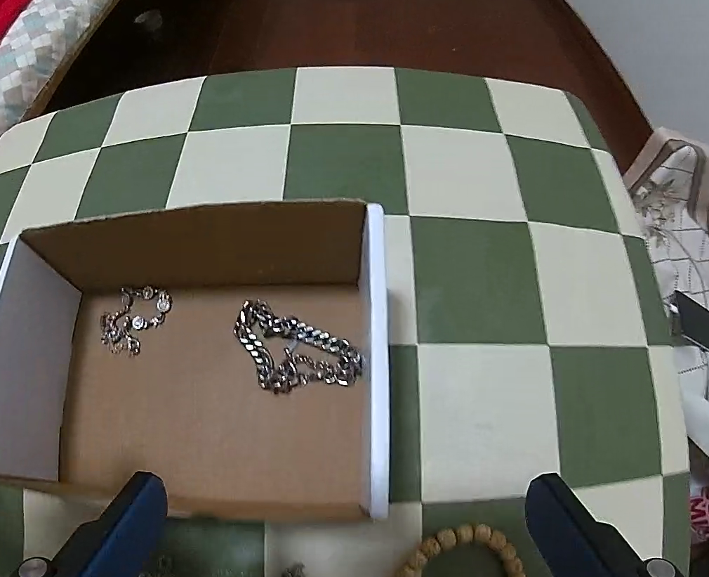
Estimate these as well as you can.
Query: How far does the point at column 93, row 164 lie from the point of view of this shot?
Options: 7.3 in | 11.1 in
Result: 11.1 in
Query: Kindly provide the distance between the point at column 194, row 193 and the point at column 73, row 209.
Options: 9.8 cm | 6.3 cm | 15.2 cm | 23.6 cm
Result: 9.8 cm
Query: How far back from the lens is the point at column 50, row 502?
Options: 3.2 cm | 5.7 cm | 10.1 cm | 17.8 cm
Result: 17.8 cm
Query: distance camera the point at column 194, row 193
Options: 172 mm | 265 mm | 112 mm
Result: 265 mm
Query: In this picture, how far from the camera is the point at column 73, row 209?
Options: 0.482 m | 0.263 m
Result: 0.263 m
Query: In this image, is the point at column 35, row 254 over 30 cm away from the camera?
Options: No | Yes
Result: No
